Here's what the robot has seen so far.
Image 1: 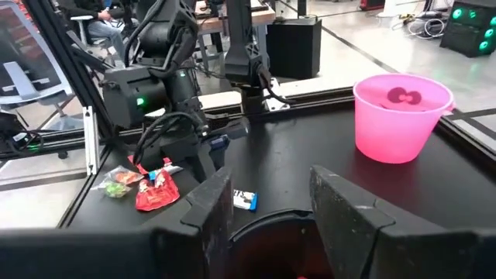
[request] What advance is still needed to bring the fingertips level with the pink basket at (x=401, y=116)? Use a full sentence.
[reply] To be level with the pink basket at (x=401, y=116), the gripper must still advance 11 inches.
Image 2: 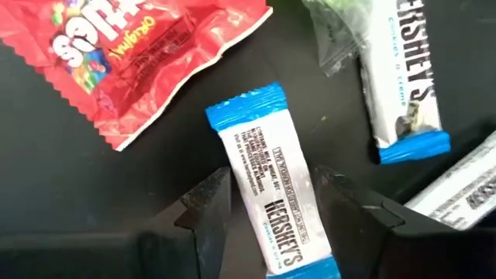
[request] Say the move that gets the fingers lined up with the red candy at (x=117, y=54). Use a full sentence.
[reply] To aim the arm at the red candy at (x=117, y=54), jog it 2 inches to the left and 2 inches up.
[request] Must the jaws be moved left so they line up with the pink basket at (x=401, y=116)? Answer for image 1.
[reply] No
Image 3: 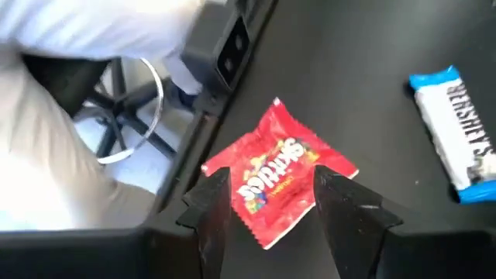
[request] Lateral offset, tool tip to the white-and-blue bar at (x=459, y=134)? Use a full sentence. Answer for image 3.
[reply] I need to move sideways to line up with the white-and-blue bar at (x=459, y=134), and the move is 5 inches to the right.
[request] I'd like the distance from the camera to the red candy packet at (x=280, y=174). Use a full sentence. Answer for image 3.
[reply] The image puts the red candy packet at (x=280, y=174) at a depth of 7 inches.
